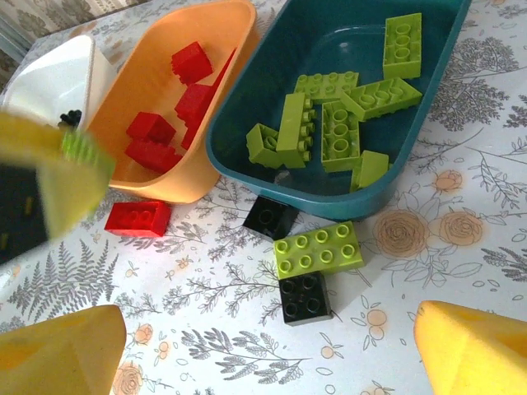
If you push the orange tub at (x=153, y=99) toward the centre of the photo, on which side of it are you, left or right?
left

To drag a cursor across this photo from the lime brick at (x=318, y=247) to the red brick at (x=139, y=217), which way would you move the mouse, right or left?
left

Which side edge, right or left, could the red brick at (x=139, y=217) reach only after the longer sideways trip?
right

